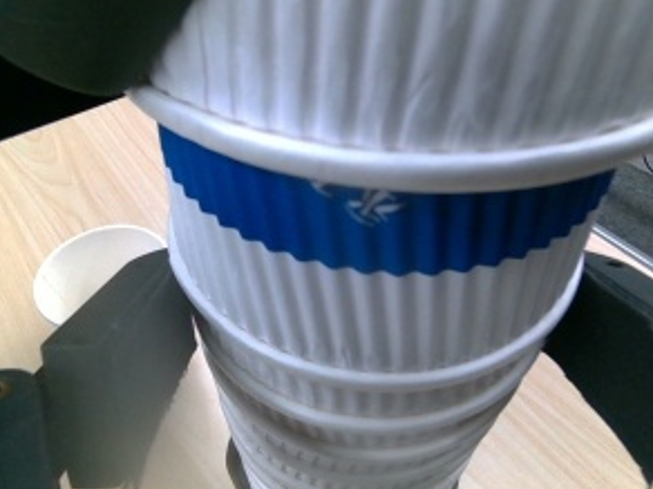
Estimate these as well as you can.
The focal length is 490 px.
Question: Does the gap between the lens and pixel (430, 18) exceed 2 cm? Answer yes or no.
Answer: Yes.

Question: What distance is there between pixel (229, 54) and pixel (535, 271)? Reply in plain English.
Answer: The distance separating pixel (229, 54) and pixel (535, 271) is roughly 4.4 cm.

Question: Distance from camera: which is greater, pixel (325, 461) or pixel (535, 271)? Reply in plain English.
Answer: Checking pixel (325, 461) against pixel (535, 271), the farther from the camera turns out to be pixel (325, 461).

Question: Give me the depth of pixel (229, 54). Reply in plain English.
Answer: Pixel (229, 54) has a depth from the camera of 4.3 cm.

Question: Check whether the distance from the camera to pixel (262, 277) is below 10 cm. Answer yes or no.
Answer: Yes.

